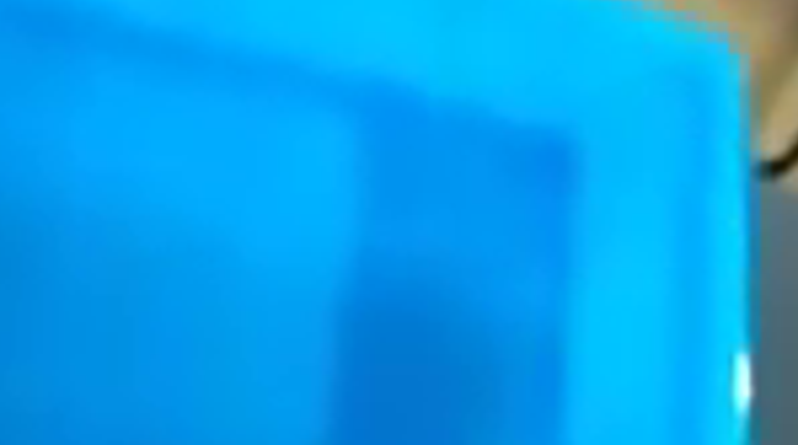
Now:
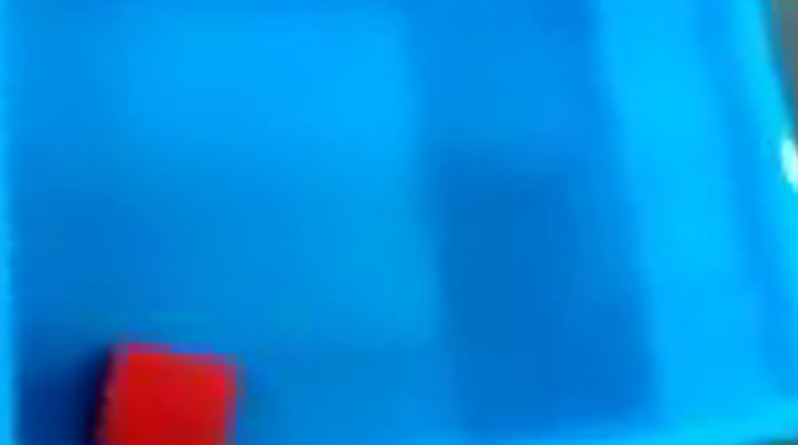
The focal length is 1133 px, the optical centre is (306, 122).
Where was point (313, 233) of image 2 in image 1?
[206, 322]
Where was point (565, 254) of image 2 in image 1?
[479, 409]
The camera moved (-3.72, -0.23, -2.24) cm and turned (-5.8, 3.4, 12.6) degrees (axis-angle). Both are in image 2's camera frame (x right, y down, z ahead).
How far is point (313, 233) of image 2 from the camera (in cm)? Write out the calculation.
Same point in image 1: (206, 322)
Lens distortion: small
Without the rotation = (206, 322) rotated by (5.8, -3.4, -12.6) degrees = (173, 231)
Parallax in x = 173 - 313 = -140 px
Pixels from centre = 173 - 306 = -133 px
Depth = (focal length * move right - pixels from centre * move ahead) / parallax = (1133 * (-3.72) - (-133) * (-2.24)) / (-140) = (-4214.76 - 297.92) / (-140) = -4512.68 / (-140) = 32.2 cm
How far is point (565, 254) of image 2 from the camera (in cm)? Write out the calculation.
Same point in image 1: (479, 409)
Lens distortion: too large to triangulate
Depth by eye ~ 34.8 cm
